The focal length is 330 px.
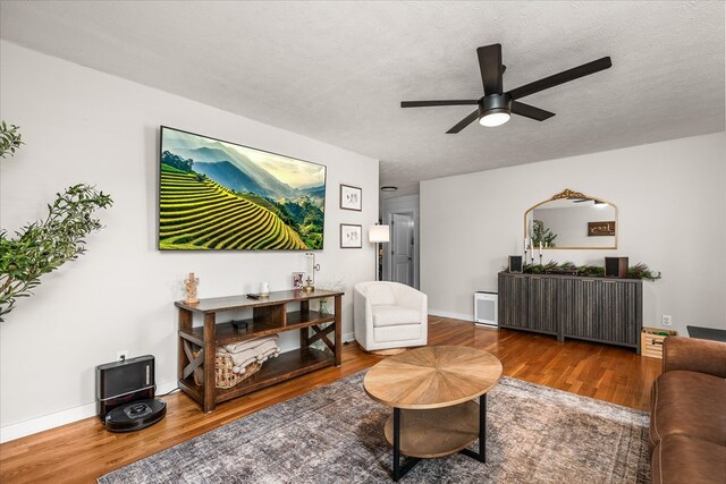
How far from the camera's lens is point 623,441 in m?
2.10

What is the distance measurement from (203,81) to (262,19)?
0.98 m

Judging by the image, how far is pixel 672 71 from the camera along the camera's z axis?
2.45 m

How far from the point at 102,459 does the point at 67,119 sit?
2.26 meters

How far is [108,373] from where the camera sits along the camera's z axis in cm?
236

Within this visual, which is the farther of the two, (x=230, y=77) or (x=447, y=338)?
(x=447, y=338)

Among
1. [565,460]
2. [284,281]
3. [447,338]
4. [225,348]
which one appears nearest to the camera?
[565,460]

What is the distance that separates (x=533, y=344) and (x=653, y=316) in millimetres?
1486

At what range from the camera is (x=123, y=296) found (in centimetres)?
261

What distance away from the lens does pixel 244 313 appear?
11.1ft

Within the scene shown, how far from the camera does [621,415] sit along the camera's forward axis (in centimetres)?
242

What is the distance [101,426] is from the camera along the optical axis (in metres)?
2.31

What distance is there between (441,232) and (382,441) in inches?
177

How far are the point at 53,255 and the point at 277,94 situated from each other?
1946 mm

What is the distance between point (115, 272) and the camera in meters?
2.57

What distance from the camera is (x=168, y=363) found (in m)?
2.83

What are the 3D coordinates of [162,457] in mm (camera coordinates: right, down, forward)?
(-1160, 1249, 1940)

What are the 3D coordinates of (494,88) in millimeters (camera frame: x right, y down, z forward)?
(851, -994, 2174)

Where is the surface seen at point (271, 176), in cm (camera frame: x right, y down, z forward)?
(-95, -68, 348)

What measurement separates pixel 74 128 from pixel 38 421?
202 cm

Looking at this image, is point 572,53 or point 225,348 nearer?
point 572,53

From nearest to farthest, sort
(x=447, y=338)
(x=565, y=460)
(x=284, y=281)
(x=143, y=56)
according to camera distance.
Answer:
(x=565, y=460), (x=143, y=56), (x=284, y=281), (x=447, y=338)

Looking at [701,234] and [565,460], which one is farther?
[701,234]
